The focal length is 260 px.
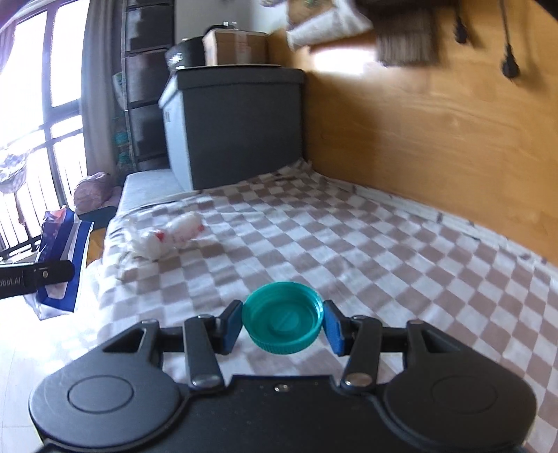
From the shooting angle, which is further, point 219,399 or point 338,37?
point 338,37

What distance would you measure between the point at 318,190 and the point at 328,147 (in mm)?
132

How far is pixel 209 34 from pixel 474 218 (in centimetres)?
97.8

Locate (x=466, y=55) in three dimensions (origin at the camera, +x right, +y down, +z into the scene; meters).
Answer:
(0.310, -0.320, 0.276)

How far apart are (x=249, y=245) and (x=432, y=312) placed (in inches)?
11.95

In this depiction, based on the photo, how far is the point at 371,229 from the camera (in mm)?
462

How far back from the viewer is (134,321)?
273mm

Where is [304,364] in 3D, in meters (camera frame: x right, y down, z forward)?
(0.017, 0.118, 0.228)

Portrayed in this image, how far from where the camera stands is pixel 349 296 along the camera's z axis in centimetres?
31.3

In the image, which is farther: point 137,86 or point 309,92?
point 137,86

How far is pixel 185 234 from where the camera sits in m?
0.426

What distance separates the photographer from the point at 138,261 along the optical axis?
39.2cm

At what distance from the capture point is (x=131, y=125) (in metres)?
1.065

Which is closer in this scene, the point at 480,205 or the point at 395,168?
the point at 480,205

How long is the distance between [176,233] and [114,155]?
1.538 metres

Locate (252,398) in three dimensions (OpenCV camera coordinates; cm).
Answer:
(-0.8, 3.5, 5.0)

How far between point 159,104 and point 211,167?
77.4cm

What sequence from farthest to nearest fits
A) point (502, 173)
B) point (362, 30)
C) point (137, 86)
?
point (137, 86), point (362, 30), point (502, 173)

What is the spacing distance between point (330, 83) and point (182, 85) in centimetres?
38.0

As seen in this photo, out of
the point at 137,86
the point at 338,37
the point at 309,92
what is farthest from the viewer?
the point at 137,86

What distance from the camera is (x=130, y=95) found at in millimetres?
988

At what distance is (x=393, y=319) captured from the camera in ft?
0.888

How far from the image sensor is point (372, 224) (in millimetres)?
481
